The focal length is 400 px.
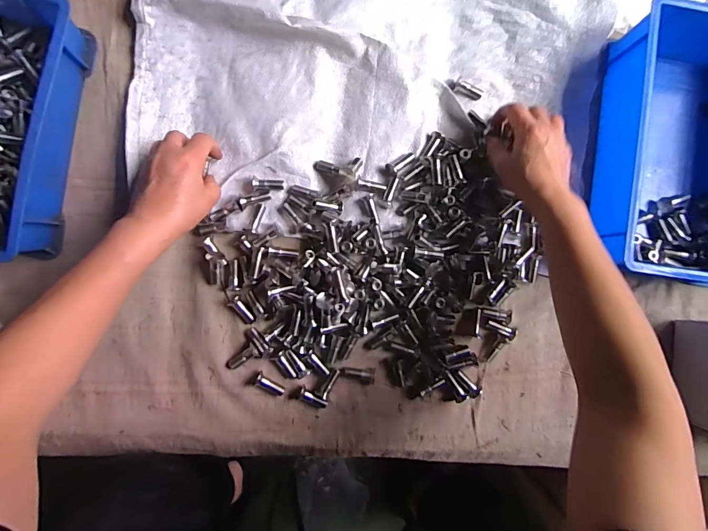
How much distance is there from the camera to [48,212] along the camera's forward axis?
403 mm

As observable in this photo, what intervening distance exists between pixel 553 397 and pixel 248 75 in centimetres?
52.6

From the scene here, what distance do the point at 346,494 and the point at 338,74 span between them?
2.180 feet

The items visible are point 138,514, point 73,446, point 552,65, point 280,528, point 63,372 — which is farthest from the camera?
point 280,528

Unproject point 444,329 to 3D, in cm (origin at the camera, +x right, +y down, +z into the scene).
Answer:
(10.5, 7.5, 46.4)

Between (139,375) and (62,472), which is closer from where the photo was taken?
(62,472)

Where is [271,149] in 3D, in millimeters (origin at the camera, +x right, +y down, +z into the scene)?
(-93, -131, 447)

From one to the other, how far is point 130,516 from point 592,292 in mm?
439

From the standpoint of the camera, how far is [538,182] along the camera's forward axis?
0.40 meters

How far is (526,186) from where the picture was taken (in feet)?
1.34

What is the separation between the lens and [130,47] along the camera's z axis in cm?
44.0

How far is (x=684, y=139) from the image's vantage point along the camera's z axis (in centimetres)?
51.9

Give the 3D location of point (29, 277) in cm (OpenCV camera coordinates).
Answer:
(-35.6, 1.4, 43.4)

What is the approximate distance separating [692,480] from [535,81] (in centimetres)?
43.3

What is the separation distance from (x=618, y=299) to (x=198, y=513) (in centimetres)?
43.9

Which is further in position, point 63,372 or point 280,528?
point 280,528

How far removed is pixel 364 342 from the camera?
18.09 inches

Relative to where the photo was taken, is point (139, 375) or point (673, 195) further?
point (673, 195)

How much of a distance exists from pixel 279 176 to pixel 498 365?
0.35m

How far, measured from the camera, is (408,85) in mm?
460

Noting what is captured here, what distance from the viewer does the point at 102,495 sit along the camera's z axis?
1.066ft

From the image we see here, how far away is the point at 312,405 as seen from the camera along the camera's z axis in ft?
1.49

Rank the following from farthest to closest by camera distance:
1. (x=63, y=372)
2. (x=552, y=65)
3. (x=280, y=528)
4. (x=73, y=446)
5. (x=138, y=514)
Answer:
(x=280, y=528) → (x=552, y=65) → (x=73, y=446) → (x=138, y=514) → (x=63, y=372)
